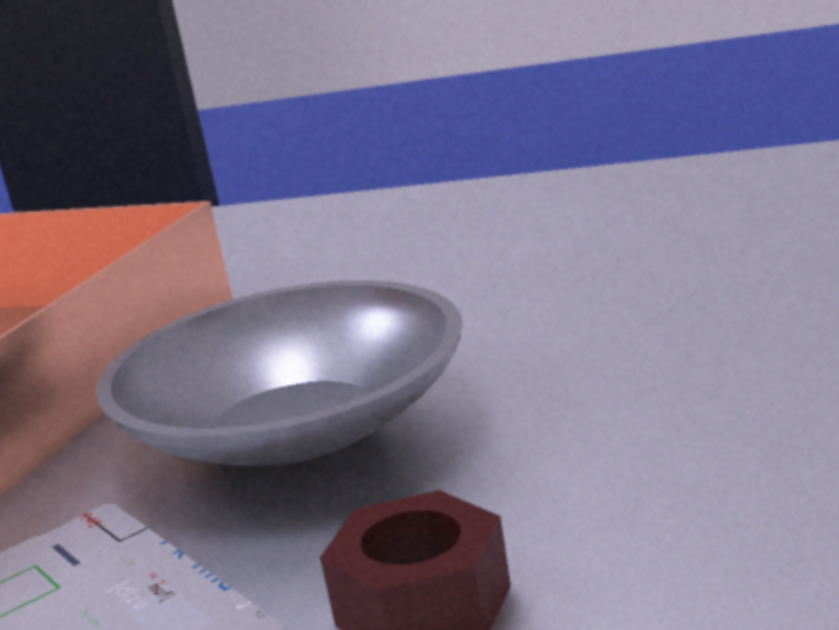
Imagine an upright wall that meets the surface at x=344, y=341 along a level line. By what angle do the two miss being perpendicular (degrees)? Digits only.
36

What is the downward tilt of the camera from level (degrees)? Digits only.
21

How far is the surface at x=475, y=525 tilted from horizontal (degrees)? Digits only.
0

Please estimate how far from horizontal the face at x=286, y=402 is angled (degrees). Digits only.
0

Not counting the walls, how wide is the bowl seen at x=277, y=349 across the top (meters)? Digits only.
0.091

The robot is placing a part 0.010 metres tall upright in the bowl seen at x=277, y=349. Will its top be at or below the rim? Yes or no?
Yes

